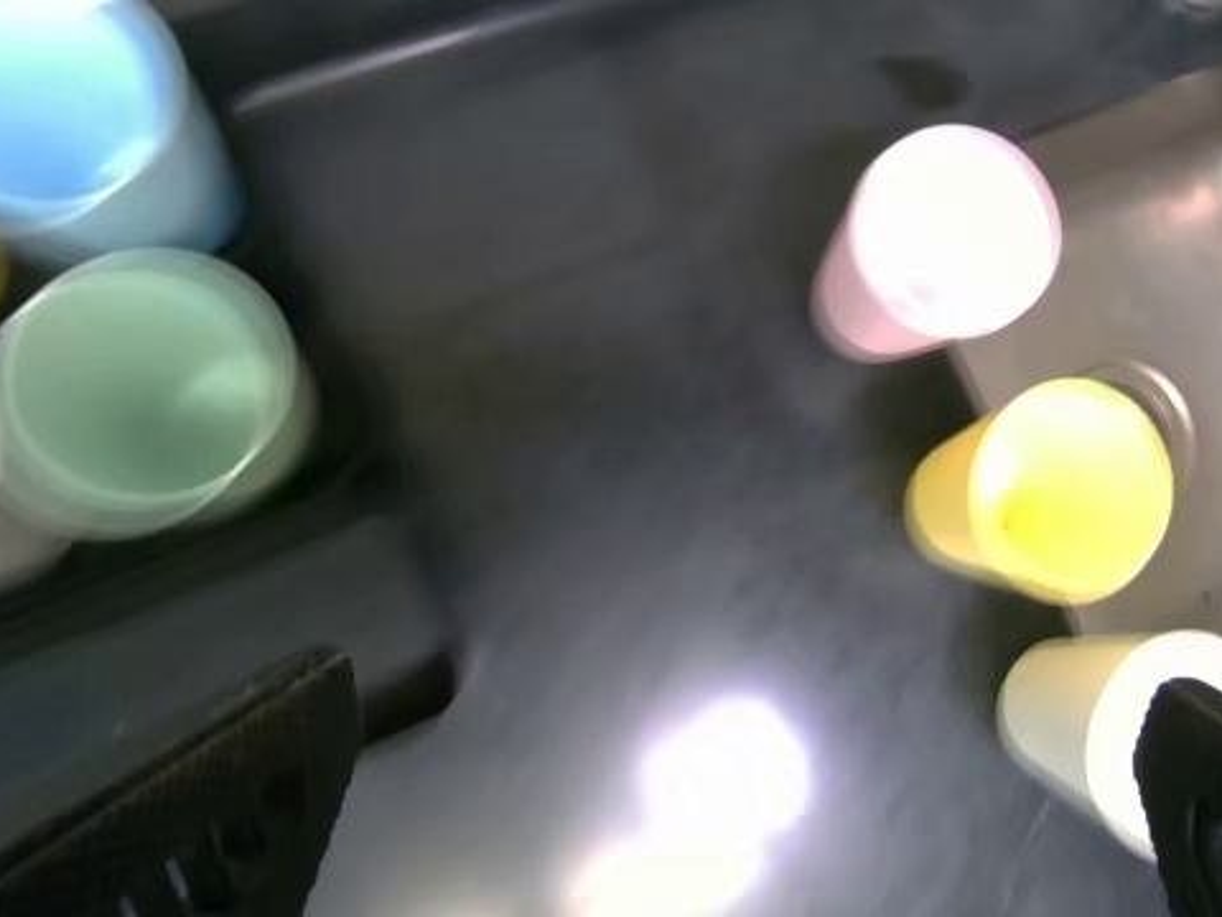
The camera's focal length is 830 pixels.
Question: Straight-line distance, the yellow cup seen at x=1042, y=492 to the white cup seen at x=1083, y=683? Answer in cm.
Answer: 7.4

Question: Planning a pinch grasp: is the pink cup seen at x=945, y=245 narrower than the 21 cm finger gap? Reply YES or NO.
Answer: YES

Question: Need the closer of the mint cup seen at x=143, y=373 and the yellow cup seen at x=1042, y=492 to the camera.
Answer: mint cup

